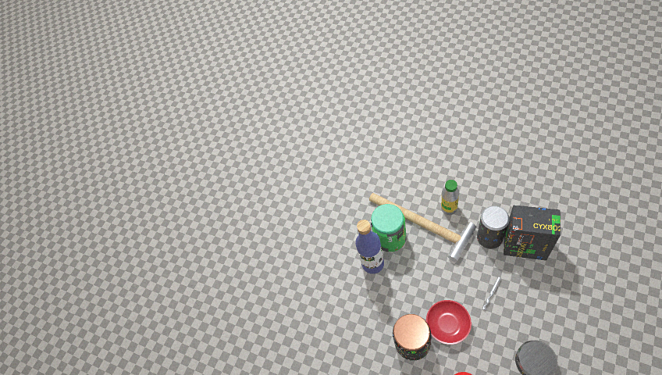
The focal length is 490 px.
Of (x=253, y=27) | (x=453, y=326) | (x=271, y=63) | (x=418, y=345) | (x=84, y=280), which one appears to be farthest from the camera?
(x=253, y=27)

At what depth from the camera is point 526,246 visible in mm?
1178

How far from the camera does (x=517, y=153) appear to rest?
4.564 feet

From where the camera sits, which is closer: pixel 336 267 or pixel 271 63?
pixel 336 267

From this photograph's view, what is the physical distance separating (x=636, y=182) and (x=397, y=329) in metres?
0.761

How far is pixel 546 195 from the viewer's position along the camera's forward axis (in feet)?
4.305

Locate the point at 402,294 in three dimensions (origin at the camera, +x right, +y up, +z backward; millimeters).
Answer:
(182, -272, -1243)

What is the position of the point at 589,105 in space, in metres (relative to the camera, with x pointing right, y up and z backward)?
(0.759, 0.239, -1.430)

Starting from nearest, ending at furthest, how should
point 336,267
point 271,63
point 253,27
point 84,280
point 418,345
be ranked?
point 418,345, point 336,267, point 84,280, point 271,63, point 253,27

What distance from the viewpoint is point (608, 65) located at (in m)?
1.492

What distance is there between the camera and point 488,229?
1.172 meters

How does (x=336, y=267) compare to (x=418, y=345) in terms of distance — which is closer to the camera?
(x=418, y=345)

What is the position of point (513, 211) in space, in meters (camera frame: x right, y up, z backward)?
(0.427, -0.056, -1.142)

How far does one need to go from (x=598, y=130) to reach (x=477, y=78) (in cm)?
38.4

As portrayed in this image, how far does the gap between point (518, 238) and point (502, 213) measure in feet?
0.229

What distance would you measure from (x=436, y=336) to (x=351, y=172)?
530 mm

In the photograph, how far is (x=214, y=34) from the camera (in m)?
1.870

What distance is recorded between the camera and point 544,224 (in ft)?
3.650

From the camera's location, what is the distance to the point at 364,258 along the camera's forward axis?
3.919 feet

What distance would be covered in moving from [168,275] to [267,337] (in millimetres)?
356

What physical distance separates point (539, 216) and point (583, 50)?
2.355ft

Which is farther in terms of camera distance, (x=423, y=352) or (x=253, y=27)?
(x=253, y=27)

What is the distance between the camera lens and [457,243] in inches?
49.67
